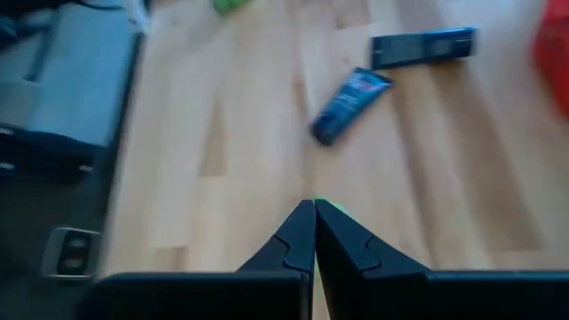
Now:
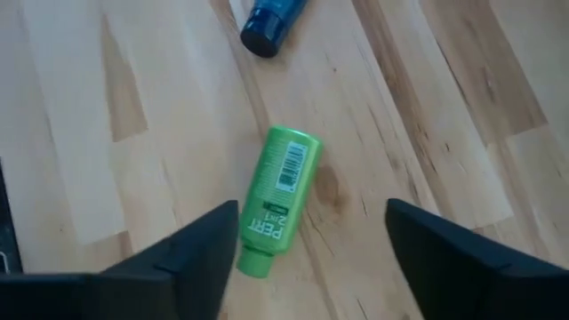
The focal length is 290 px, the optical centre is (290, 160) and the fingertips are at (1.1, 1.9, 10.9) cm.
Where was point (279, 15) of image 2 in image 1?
[341, 119]
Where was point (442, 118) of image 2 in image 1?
[451, 222]
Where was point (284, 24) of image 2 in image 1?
[343, 126]
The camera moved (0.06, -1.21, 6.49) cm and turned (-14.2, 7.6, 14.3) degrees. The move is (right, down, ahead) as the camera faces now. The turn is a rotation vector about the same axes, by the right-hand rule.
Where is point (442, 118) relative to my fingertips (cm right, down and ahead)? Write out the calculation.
In image 1: (451, 222)
Lens distortion: small
Without the rotation = (451, 222) rotated by (14.2, -7.6, -14.3) degrees = (404, 114)
Shift in x = 404 − 442 = -38 px
Pixels from centre = 404 − 290 = 114 px
Depth = (focal length × move right − pixels from centre × move ahead) ÷ shift = (290 × 0.06 − 114 × 6.49) ÷ (-38) = (17.4 − 739.86) ÷ (-38) = -722.46 ÷ (-38) = 19.0 cm
Right of the camera = (x − centre x) × depth ÷ focal length = (442 − 290) × 19.0 ÷ 290 = 10.0 cm
Down from the camera = (y − centre y) × depth ÷ focal length = (118 − 160) × 19.0 ÷ 290 = -2.8 cm
Offset = (right, down, depth) − fingertips = (10.0, -2.8, 19.0) − (1.1, 1.9, 10.9) = (8.9, -4.7, 8.1) cm
Between the fingers? no
